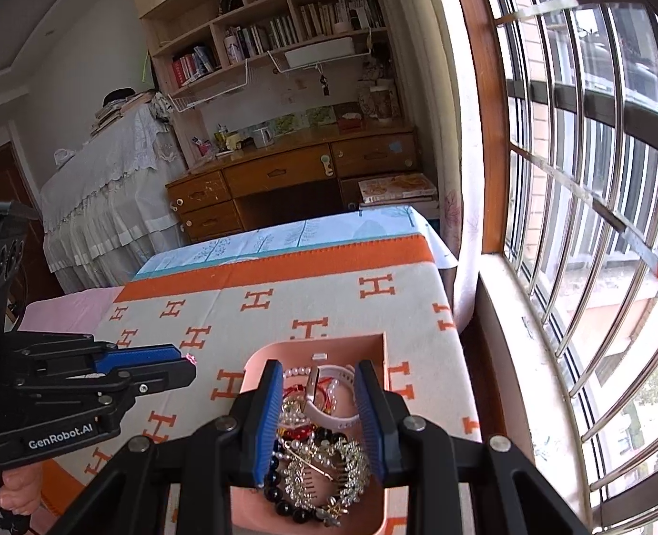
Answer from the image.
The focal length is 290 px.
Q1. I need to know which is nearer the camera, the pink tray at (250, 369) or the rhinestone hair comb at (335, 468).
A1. rhinestone hair comb

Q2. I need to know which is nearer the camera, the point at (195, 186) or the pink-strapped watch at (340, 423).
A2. pink-strapped watch at (340, 423)

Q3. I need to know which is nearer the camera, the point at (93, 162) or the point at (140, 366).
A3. point at (140, 366)

